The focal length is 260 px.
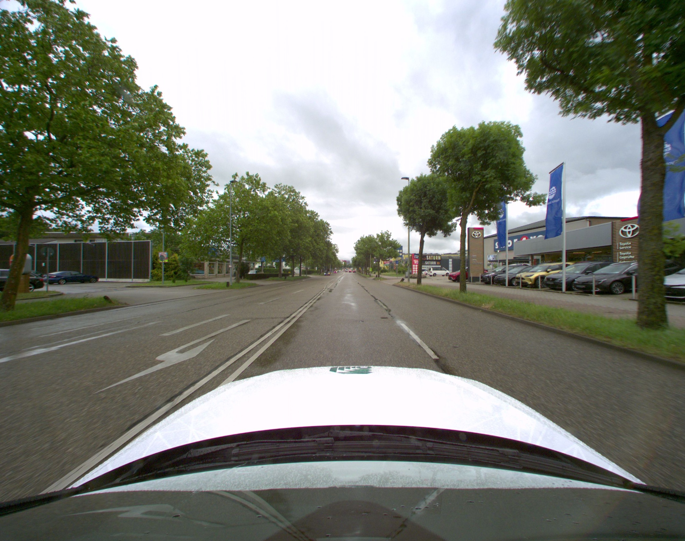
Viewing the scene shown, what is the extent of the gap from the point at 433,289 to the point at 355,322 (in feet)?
31.2

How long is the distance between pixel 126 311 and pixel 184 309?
2.16m

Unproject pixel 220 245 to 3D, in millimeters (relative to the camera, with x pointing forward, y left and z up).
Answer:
(30433, 15057, 2796)

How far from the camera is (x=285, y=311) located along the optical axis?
981 centimetres

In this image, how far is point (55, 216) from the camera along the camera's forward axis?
1361 cm

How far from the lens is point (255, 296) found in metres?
16.3

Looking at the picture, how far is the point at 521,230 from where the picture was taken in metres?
60.3

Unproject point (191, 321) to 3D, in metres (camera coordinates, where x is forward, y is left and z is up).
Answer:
(8.14, 4.93, -1.64)

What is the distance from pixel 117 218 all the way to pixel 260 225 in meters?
12.5

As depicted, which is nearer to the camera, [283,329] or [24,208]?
[283,329]

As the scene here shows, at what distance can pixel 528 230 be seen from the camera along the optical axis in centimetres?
5813

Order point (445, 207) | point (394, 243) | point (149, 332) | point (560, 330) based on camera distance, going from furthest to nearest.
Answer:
point (394, 243), point (445, 207), point (149, 332), point (560, 330)

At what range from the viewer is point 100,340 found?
19.9ft

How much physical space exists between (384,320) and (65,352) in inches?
284

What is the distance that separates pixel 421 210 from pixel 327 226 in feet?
143

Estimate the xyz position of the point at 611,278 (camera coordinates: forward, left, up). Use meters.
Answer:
(12.32, -12.72, -0.44)

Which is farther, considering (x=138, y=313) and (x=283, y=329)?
(x=138, y=313)

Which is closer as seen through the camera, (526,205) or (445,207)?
(526,205)

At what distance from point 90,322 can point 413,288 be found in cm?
1710

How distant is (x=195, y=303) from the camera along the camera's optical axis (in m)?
13.7

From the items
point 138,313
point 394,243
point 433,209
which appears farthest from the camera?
point 394,243

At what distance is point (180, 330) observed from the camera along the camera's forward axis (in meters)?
6.94

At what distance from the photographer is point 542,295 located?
12595 millimetres
